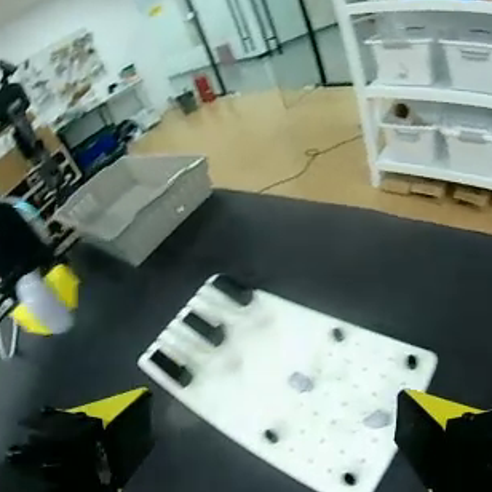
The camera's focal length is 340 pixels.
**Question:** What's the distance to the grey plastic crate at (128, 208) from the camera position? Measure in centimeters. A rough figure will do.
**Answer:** 70

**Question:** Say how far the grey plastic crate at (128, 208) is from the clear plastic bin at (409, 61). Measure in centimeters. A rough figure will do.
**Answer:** 127

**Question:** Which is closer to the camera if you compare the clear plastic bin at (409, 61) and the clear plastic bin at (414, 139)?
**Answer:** clear plastic bin at (409, 61)

